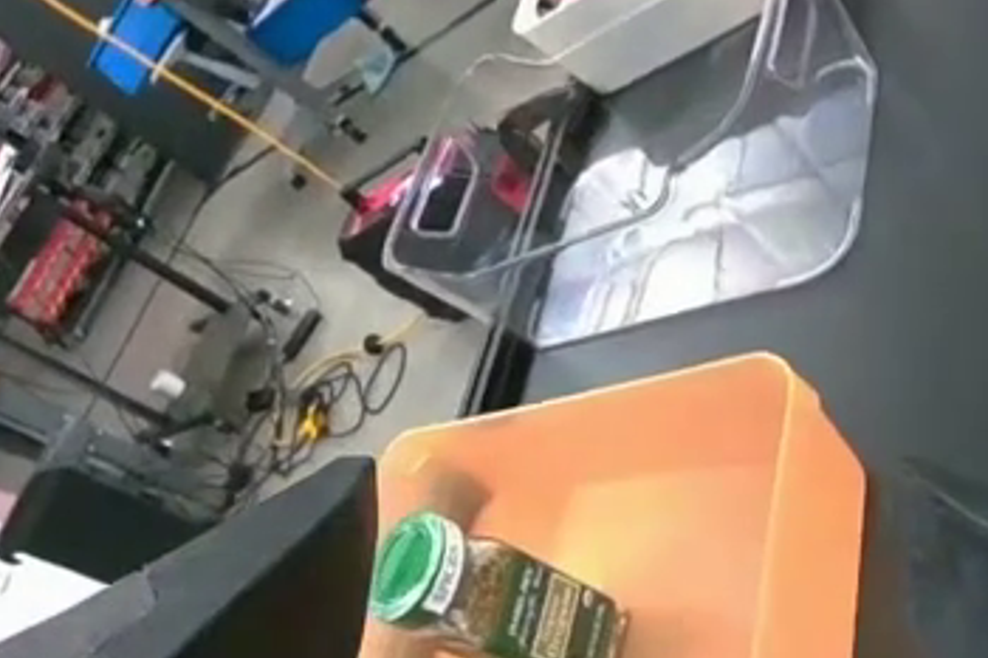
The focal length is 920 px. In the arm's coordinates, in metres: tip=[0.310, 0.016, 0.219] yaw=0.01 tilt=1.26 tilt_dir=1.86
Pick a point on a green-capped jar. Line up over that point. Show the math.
Green-capped jar: at (484, 608)
Going straight down, the gripper lands: below the image
Gap right in the image: about -0.179 m
Gap up in the image: about 0.116 m
Image right, in the arm's axes = (cos(yaw), sin(yaw)) = (cos(0.01), sin(0.01)) = (1.000, 0.010)
Image up, in the arm's axes = (-sin(yaw), cos(yaw)) = (-0.010, 1.000)
Move = gap right * image right + gap up * image up = -0.179 * (1.000, 0.010) + 0.116 * (-0.010, 1.000) = (-0.180, 0.114) m
Target = tip + move = (0.310, 0.016) + (-0.180, 0.114) = (0.130, 0.130) m
Distance to move = sqrt((-0.180)^2 + 0.114^2) = 0.213 m
Already lined up (within 0.02 m)? 0.213 >= 0.02, so no
